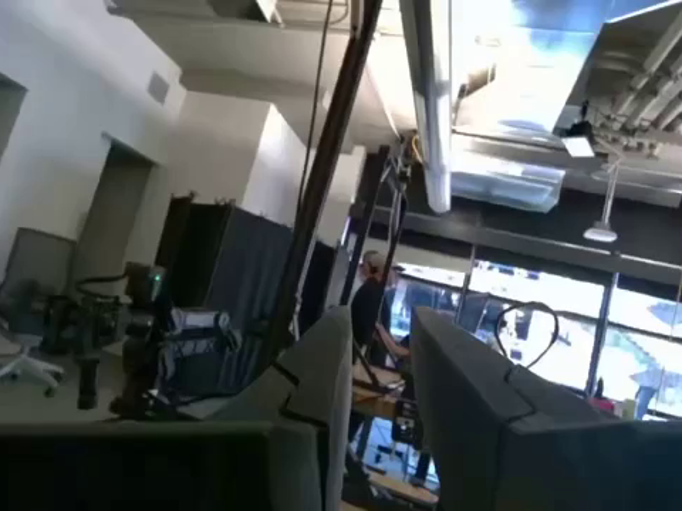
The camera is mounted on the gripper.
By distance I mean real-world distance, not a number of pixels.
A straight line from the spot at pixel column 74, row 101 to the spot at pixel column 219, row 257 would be 5.5 feet long.
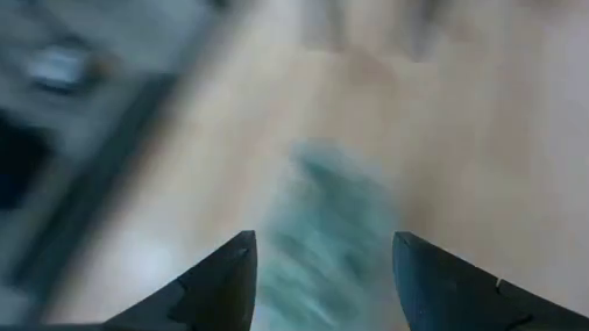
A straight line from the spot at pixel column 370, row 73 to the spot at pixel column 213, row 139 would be 0.6 feet long.
